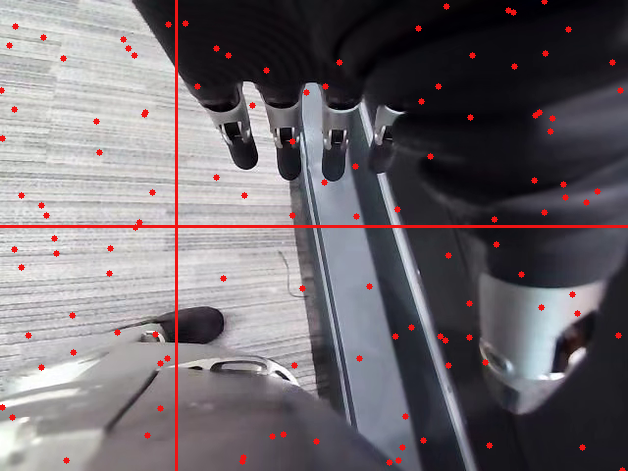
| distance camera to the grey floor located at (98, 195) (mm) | 563 |
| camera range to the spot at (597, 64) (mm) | 43 |
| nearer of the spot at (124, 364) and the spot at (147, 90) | spot at (124, 364) |
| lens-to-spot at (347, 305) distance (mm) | 516 |
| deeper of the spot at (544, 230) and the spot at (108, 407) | spot at (108, 407) |
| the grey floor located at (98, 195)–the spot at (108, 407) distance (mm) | 574 |
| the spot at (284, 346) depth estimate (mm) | 591 |
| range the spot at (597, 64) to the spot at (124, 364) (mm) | 293 |
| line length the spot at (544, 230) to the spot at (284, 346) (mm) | 582 |
